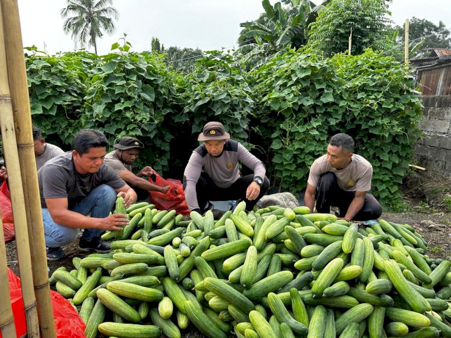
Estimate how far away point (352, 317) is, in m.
2.379
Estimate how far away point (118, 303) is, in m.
2.625
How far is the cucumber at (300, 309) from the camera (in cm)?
243.0
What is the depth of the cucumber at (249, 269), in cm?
266.4
